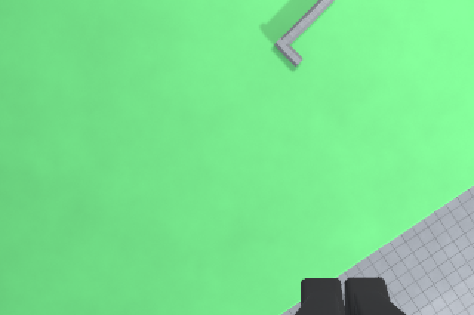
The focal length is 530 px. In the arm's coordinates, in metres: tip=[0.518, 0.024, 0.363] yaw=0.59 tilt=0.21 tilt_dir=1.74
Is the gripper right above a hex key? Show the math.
Hex key: at (301, 27)
Where the gripper would land: (281, 144)
Error right in the picture ~ 0.018 m
Error up in the picture ~ 0.095 m
Picture right, in the arm's axes = (cos(yaw), sin(yaw)) = (cos(0.59), sin(0.59)) = (0.831, 0.556)
Picture up, in the arm's axes = (-sin(yaw), cos(yaw)) = (-0.556, 0.831)
Move = error right * picture right + error up * picture up = 0.018 * (0.831, 0.556) + 0.095 * (-0.556, 0.831) = (-0.038, 0.089) m
Target = tip + move = (0.518, 0.024) + (-0.038, 0.089) = (0.480, 0.113) m
Distance to move = sqrt((-0.038)**2 + 0.089**2) = 0.097 m
Lined up (within 0.02 m)? 0.097 >= 0.02, so no
